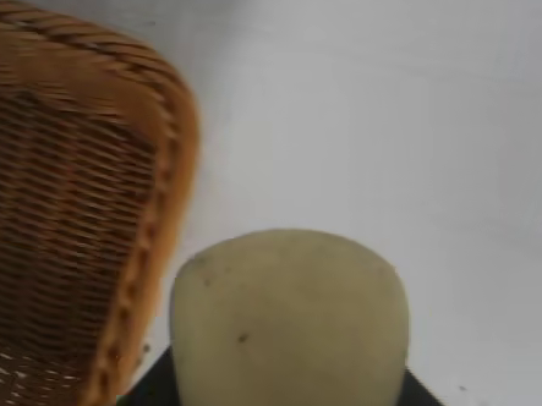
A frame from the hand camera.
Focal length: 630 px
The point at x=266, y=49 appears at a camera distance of 12.2 inches.
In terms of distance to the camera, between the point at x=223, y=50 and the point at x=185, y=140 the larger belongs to the point at x=223, y=50.
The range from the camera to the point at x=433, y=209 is 12.1 inches.
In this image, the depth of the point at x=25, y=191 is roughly 12.1 inches.
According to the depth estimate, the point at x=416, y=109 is 12.1 inches from the camera.
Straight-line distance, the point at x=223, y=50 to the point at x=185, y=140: 4.0 inches.
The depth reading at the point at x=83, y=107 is 11.8 inches.
